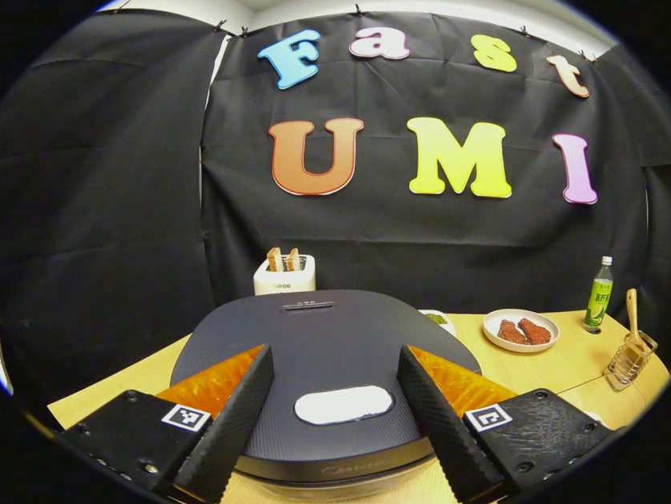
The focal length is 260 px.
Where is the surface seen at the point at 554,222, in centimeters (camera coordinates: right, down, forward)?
(75.3, -11.4, 62.7)

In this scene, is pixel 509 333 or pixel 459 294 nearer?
pixel 509 333

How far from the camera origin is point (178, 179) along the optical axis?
74.0 cm

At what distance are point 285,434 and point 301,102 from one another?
98.2 cm

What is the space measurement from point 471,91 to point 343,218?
2.353 ft

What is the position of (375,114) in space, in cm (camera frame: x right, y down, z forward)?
(13.0, -53.3, 74.3)

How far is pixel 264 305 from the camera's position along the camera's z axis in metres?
0.246

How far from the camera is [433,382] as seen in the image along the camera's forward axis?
9.6cm

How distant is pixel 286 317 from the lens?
217mm

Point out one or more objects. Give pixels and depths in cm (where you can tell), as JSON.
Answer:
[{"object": "dark rice cooker", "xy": [322, 343], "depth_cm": 17.3}, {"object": "white toaster", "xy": [283, 276], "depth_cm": 48.8}, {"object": "holder", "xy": [630, 360]}]

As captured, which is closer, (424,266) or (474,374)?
(474,374)

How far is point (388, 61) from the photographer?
666 millimetres

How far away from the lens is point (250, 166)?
80.2 centimetres

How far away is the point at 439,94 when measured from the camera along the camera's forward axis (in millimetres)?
675

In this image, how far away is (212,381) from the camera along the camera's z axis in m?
0.094

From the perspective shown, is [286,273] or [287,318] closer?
[287,318]

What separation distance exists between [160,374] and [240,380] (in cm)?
39.7

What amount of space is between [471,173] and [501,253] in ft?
1.043
